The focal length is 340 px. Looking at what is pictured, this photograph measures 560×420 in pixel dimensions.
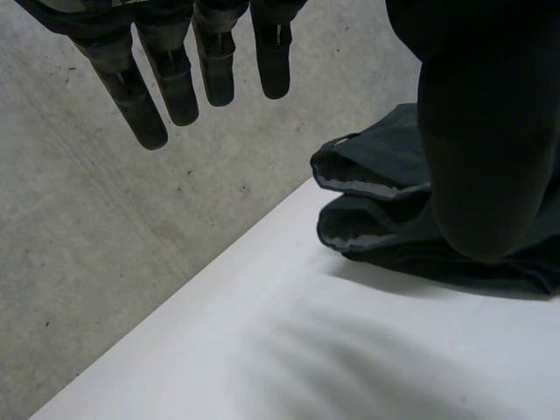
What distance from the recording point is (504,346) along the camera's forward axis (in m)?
0.18

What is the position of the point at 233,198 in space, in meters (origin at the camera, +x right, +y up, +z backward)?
(-0.100, 0.031, -0.720)

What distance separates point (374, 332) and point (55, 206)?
1.819ft

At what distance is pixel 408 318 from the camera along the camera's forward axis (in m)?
0.24

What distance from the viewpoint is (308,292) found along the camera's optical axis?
352 mm

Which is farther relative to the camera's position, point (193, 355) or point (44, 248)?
point (44, 248)

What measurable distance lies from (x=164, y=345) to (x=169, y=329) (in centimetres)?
4.2

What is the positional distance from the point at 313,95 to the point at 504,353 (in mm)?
746

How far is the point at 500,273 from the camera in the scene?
0.23 metres

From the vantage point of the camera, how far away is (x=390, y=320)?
0.25m

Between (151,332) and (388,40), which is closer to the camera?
(151,332)

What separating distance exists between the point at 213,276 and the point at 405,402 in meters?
0.44

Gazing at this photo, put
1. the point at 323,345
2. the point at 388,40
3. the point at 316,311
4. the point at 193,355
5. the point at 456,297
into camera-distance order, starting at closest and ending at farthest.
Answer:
1. the point at 456,297
2. the point at 323,345
3. the point at 316,311
4. the point at 193,355
5. the point at 388,40

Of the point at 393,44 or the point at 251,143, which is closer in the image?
the point at 251,143

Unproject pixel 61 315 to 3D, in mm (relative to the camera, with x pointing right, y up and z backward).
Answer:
(-364, -170, -565)

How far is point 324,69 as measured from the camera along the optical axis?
85.2 centimetres

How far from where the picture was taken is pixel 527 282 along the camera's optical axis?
8.28 inches

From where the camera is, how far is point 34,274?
1.802ft

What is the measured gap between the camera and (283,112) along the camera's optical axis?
79.1 cm

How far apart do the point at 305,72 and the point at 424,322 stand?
28.56 inches

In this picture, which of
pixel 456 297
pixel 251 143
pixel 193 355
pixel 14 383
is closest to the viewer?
pixel 456 297

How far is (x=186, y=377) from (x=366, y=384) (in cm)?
21.1

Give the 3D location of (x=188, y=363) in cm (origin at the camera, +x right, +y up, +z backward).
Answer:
(-10.1, -16.5, -37.3)
